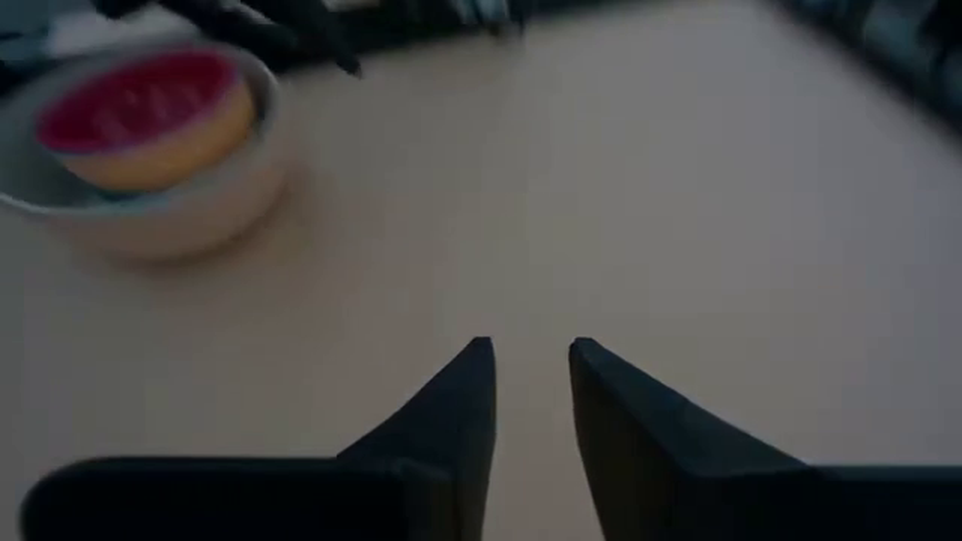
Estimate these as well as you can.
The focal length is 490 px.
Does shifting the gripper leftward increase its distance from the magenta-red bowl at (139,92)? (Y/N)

N

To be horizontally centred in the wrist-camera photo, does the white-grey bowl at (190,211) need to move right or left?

right

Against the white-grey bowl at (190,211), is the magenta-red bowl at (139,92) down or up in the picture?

up

